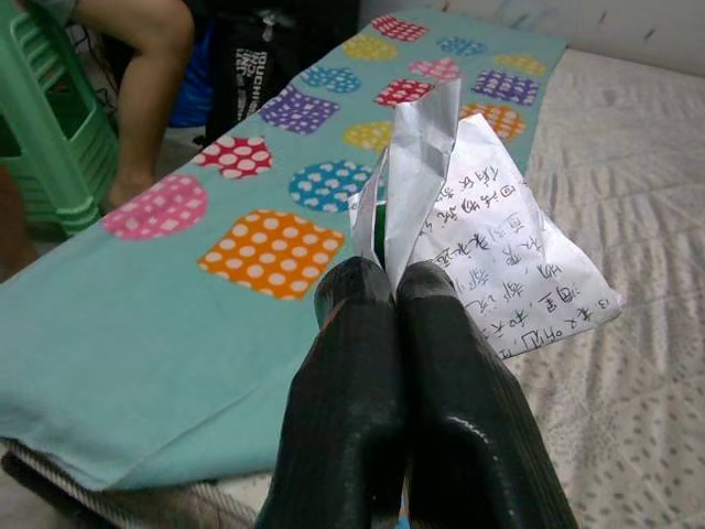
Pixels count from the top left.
Input: The crumpled paper @ x=474, y=220 to the surface at x=548, y=295, how far?
Output: About 27 millimetres.
Input: Which has more distance from the camera: the surface at x=69, y=42 or the crumpled paper @ x=474, y=220?
Output: The surface at x=69, y=42.
Input: Can you tell how far the surface at x=453, y=64 is from the camera?
Output: About 1028 millimetres.
